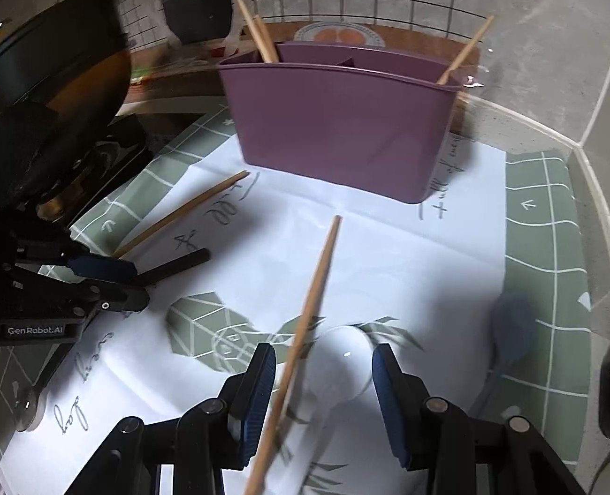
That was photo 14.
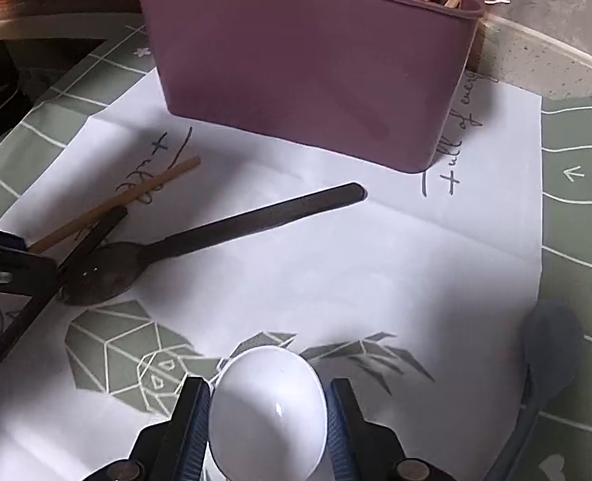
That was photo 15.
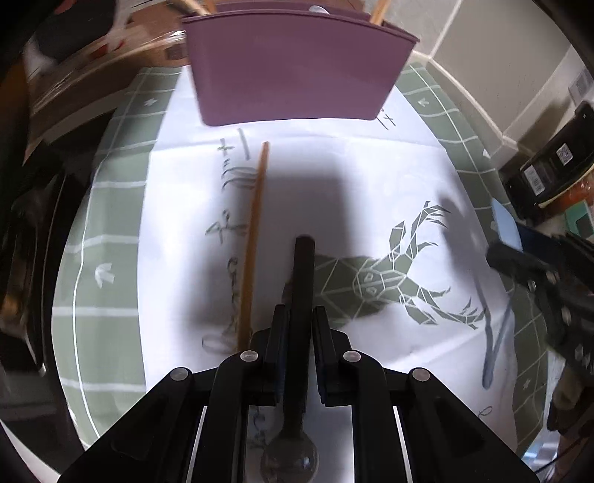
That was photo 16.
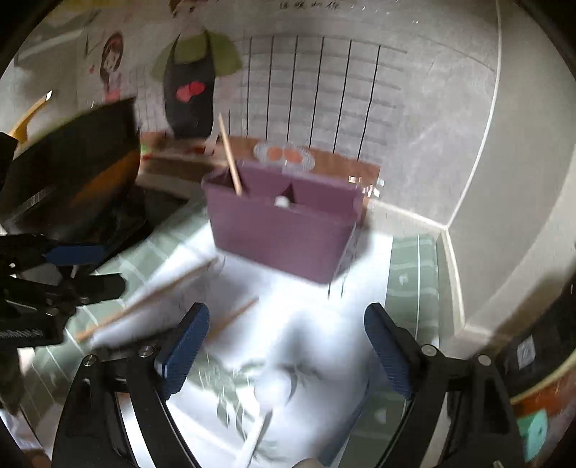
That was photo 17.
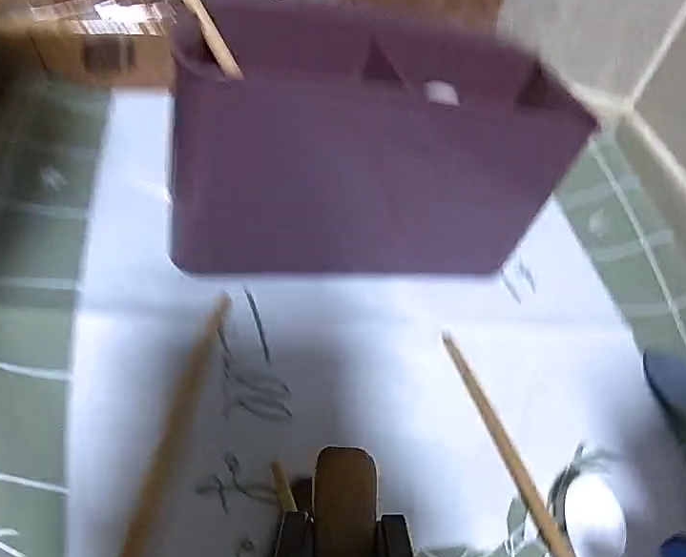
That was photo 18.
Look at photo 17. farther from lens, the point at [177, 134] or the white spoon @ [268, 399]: the point at [177, 134]
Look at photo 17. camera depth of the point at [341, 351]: 21.2 cm
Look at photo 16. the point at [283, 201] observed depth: 15.0 cm
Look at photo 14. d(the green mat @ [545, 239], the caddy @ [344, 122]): 18.9 cm
